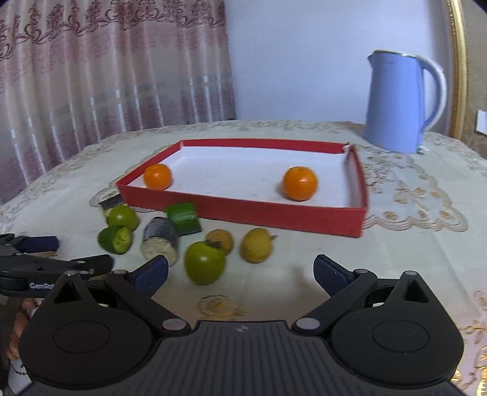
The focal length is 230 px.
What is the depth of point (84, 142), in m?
0.76
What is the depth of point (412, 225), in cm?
20.3
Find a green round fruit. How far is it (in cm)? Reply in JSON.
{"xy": [204, 262], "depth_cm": 15.9}
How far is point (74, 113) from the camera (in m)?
0.67
